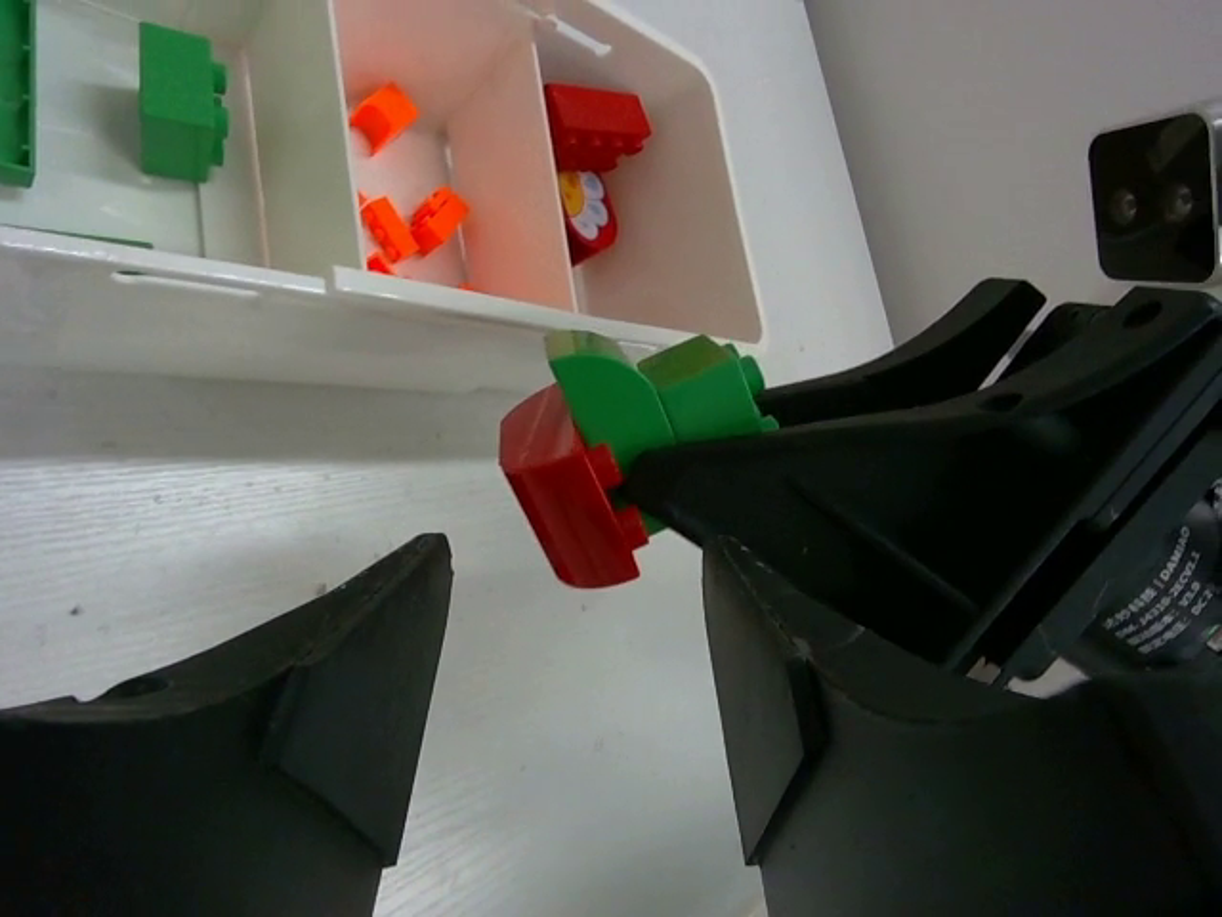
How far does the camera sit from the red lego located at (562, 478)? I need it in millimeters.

161

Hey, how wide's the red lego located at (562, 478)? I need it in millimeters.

22

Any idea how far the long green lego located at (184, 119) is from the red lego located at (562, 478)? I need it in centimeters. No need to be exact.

17

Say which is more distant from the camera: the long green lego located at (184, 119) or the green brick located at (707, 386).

long green lego

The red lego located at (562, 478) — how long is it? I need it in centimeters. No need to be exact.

5

